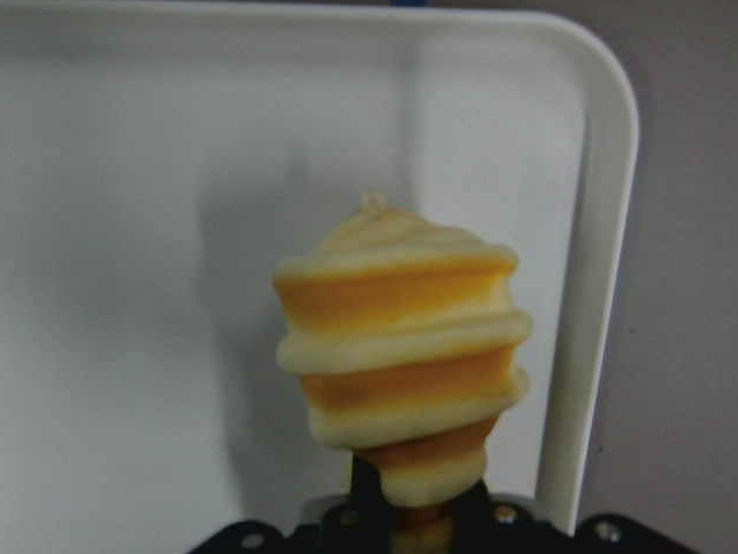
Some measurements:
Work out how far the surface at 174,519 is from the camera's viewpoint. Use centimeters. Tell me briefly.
The camera is 19.7 centimetres from the surface at 174,519.

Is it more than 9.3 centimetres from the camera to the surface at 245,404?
yes

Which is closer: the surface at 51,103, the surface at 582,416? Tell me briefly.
Should be the surface at 51,103.

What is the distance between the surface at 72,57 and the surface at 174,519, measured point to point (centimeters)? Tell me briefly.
15.6 centimetres

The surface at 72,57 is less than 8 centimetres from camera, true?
no

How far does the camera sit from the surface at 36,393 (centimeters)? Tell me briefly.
I'd estimate 18.0 centimetres.

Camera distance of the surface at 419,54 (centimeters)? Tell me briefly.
Somewhere near 15.2 centimetres.

